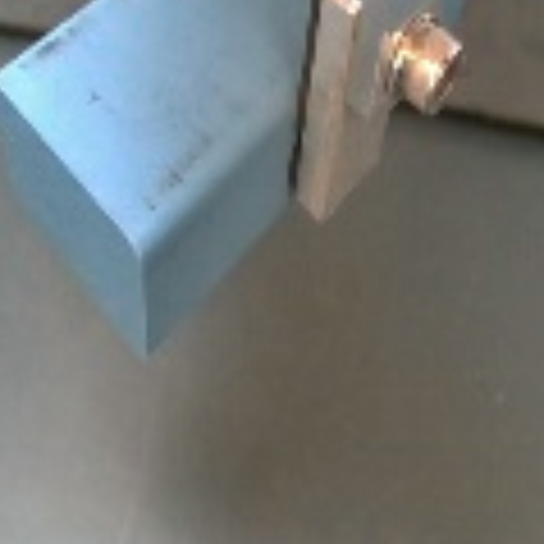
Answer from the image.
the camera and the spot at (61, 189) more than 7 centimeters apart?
yes

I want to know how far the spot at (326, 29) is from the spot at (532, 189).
16.6 centimeters

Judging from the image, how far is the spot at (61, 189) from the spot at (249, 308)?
11.2 centimeters

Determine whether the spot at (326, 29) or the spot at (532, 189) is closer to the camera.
the spot at (326, 29)

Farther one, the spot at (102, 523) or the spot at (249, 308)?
the spot at (249, 308)

